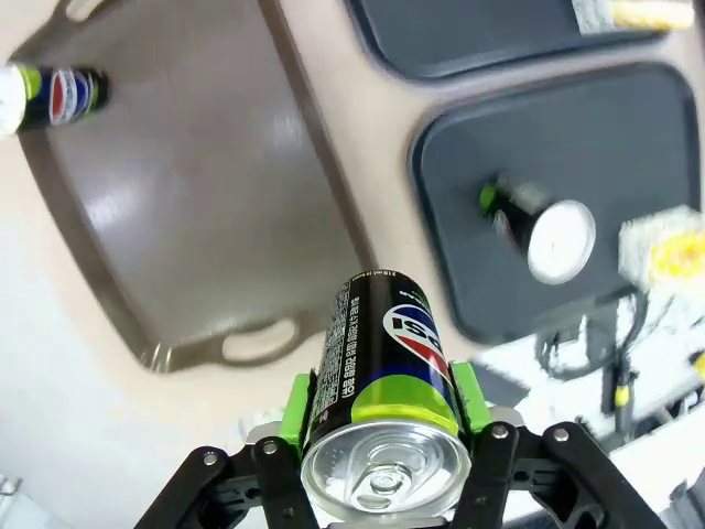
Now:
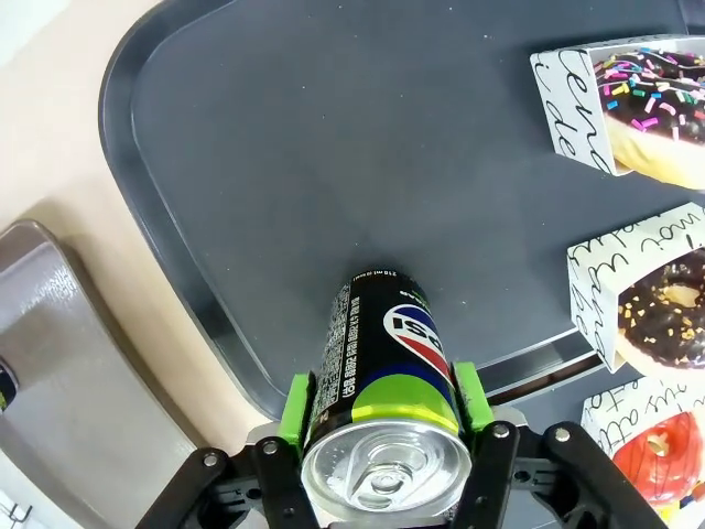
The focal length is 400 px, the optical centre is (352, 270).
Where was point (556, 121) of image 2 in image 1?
out of view
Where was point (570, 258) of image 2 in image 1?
out of view
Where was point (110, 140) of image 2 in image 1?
out of view
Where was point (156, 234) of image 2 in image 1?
out of view
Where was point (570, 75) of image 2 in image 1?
out of view
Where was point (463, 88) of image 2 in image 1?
out of view
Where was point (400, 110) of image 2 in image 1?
out of view
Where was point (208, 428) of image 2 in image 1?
[313, 96]
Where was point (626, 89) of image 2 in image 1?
out of view
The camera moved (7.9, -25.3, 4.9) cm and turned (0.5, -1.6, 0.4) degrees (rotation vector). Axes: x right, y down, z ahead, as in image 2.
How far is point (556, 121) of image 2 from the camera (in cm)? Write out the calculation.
Match in image 1: out of view, so can't triangulate
Estimated depth ≈ 16.0 cm
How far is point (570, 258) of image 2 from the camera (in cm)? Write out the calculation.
Match in image 1: out of view, so can't triangulate
Estimated depth ≈ 19.8 cm
